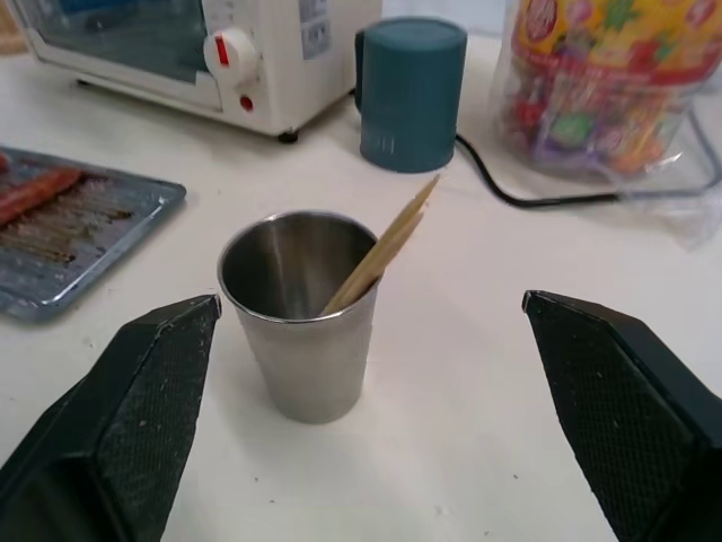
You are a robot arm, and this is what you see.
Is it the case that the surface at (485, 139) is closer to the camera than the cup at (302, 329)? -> Nope
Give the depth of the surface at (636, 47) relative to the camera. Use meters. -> It's about 0.298 m away.
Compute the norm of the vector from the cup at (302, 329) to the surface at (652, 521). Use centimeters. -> Looks like 11.8 cm.
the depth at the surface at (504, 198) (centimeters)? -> Close to 35.7 cm.
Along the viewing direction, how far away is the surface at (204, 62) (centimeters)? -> The depth is 36.9 cm.
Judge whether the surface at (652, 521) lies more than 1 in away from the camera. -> Yep
